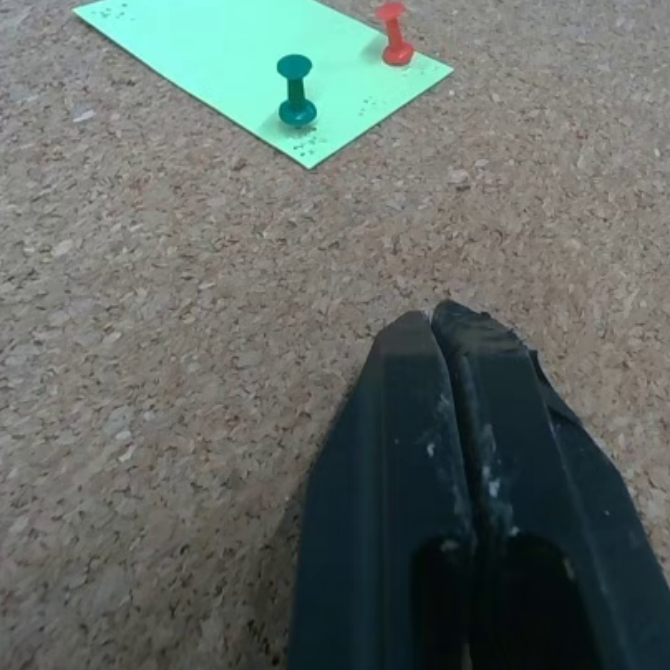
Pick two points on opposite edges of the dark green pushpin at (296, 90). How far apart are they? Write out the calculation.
True size ≈ 1.5 cm
Edge pixels: (295, 55), (298, 126)
Size in pixels = √((298 − 295)² + (126 − 55)²) = 71 px
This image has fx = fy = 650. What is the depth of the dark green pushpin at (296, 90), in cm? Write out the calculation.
Distance from the camera = focal length × true size / size in pixels = 650 × 1.5 / 71 = 13.7 cm
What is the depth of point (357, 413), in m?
0.076
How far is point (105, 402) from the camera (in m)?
0.094
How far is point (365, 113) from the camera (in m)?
0.143
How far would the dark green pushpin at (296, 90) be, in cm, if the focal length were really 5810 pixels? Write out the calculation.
Distance from the camera = focal length × true size / size in pixels = 5810 × 1.5 / 71 = 122.7 cm
